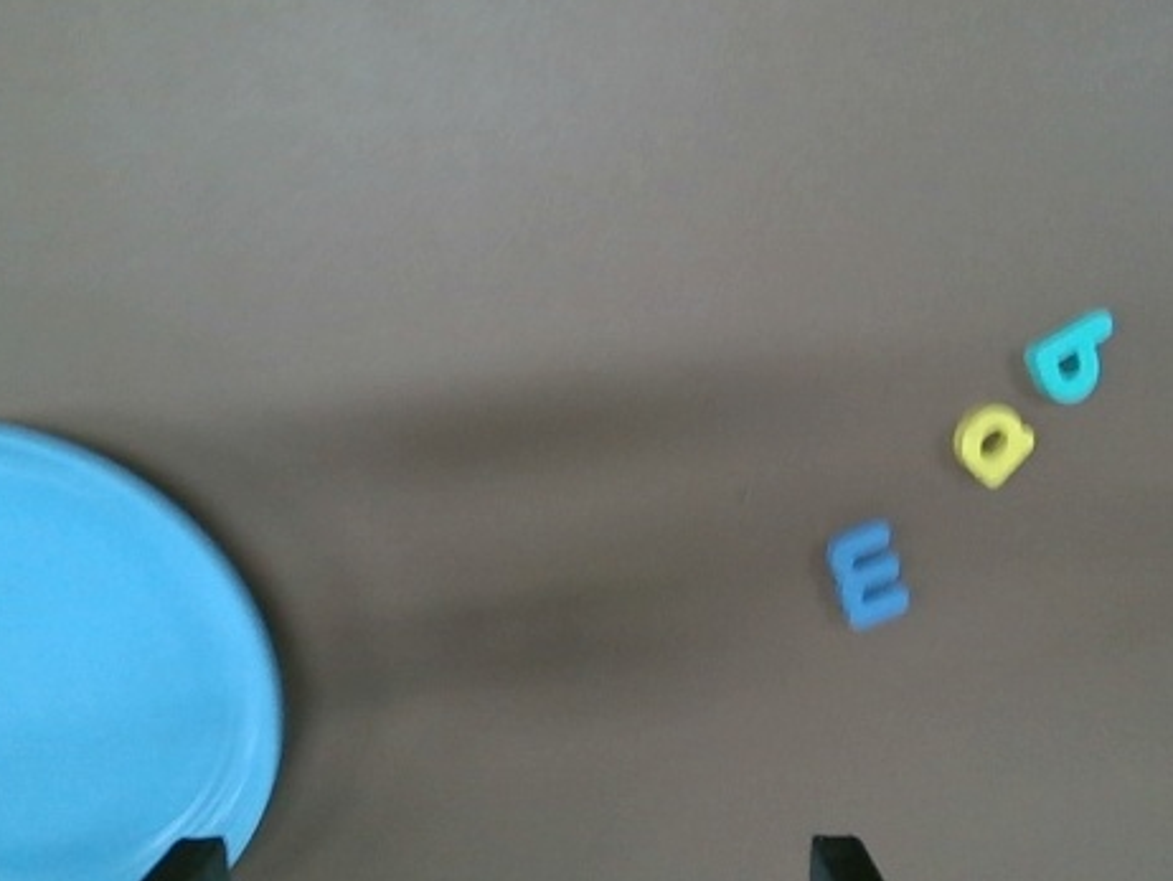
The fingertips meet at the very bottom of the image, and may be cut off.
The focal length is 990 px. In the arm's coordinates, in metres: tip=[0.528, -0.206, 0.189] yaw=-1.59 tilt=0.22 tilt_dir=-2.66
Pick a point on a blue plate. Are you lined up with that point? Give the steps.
Blue plate: pixel (21, 671)
Spot straight below the gripper: (494, 510)
Gap right in the picture ≈ -0.164 m
Gap up in the picture ≈ -0.045 m
Picture right, in the arm's axes = (cos(yaw), sin(yaw)) = (cos(-1.59), sin(-1.59)) = (-0.019, -1.000)
Picture up, in the arm's axes = (-sin(yaw), cos(yaw)) = (1.000, -0.019)
Move = gap right * picture right + gap up * picture up = -0.164 * (-0.019, -1.000) + (-0.045) * (1.000, -0.019) = (-0.042, 0.165) m
Goal = tip + move = (0.528, -0.206) + (-0.042, 0.165) = (0.486, -0.041) m
Distance to move = sqrt((-0.042)^2 + 0.165^2) = 0.170 m
Lined up (within 0.02 m)? 0.170 >= 0.02, so no
